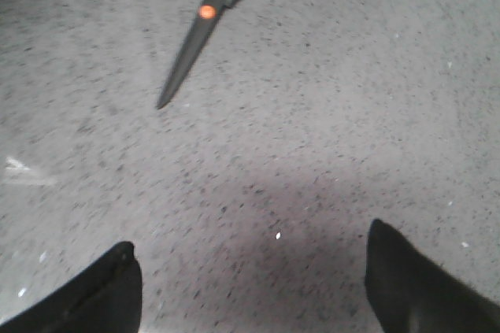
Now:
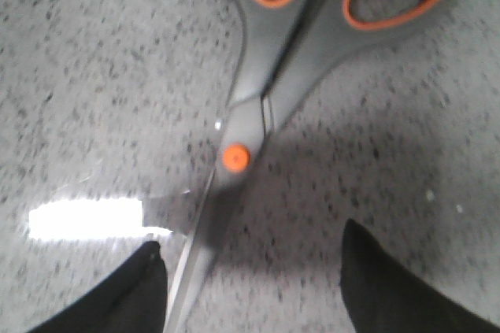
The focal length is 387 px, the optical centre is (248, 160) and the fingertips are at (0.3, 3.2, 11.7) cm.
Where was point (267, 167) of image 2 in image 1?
[224, 21]
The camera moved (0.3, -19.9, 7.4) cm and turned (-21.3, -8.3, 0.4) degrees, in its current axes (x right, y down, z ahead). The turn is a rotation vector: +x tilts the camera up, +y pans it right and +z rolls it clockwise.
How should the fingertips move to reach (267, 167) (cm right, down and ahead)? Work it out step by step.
In image 1: (224, 21)
Lens distortion: small
With the camera's turn undone = (224, 21) rotated by (21.3, 8.3, -0.4) degrees = (280, -178)
Disparity in y = -178 - 167 = -345 px
Pixels from centre = -178 - 160 = -338 px
Depth = (focal length * move down - pixels from centre * move ahead) / disparity = (387 * (-19.9) - (-338) * 7.4) / (-345) = (-7701.3 - (-2501.2)) / (-345) = -5200.1 / (-345) = 15.1 cm
Right of the camera = (x - centre x) * depth / focal length = (267 - 248) * 15.1 / 387 = 0.7 cm
Down from the camera = (y - centre y) * depth / focal length = (167 - 160) * 15.1 / 387 = 0.3 cm
From the fingertips = (right, down, depth) - fingertips = (0.7, 0.3, 15.1) - (0.3, 3.2, 11.7) = (0.4, -2.9, 3.4) cm
Between the fingers? no
